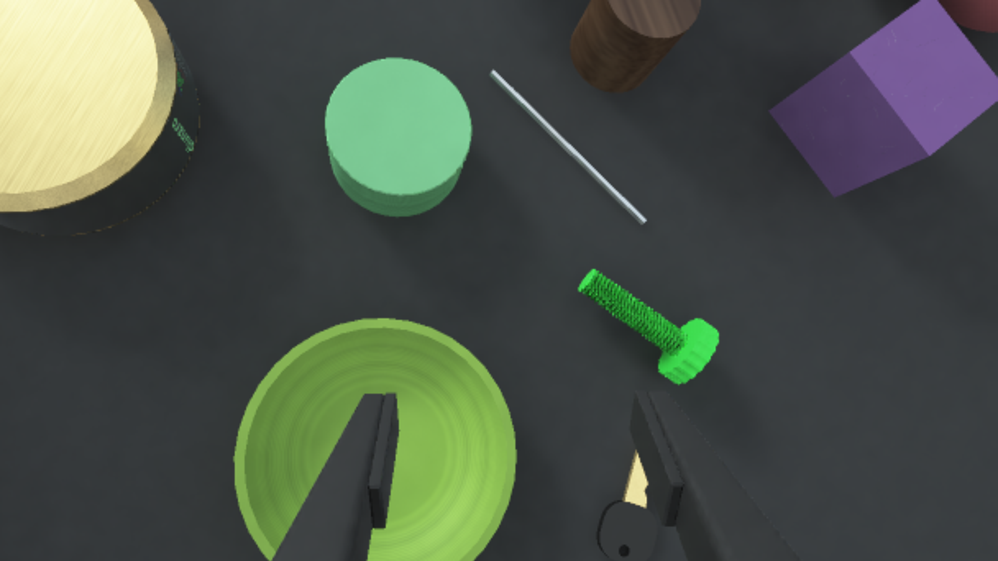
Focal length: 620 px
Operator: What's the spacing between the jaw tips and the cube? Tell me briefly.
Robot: Something like 0.179 m.
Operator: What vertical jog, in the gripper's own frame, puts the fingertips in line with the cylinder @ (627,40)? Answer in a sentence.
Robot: Jog 0.064 m up.
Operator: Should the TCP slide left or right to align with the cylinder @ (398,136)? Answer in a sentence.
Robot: That's left.
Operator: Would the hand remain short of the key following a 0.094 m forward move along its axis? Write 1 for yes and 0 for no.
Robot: 0
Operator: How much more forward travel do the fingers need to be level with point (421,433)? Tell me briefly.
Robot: Point (421,433): 0.052 m.
